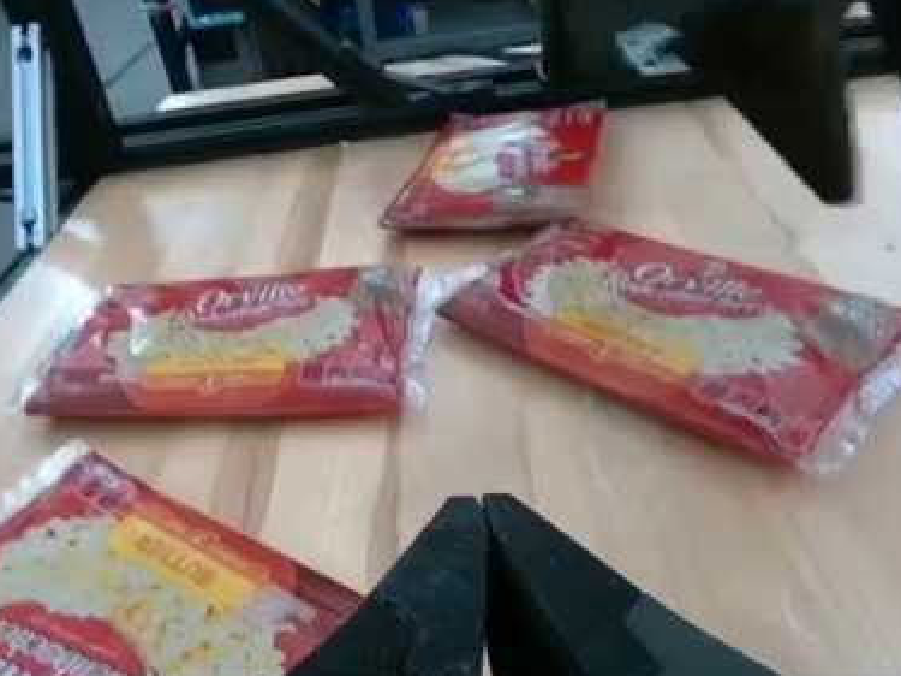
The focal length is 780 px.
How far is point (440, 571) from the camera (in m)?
0.079
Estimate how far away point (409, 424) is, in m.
0.299
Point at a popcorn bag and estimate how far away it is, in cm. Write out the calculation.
Pixel: (296, 342)
Endpoints: (62, 347), (425, 339)
Span in the image = √((425 - 62)² + (347 - 339)²) = 363 px
Physical span ≈ 16.5 cm
Distance = focal length × physical span / span in the image = 780 × 16.5 / 363 = 35.5 cm
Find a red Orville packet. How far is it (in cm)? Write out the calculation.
Pixel: (750, 352)
Endpoints: (477, 272), (885, 400)
Span in the image = √((885 - 477)² + (400 - 272)²) = 428 px
Physical span ≈ 16.8 cm
Distance = focal length × physical span / span in the image = 780 × 16.8 / 428 = 30.6 cm
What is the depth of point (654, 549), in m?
0.236
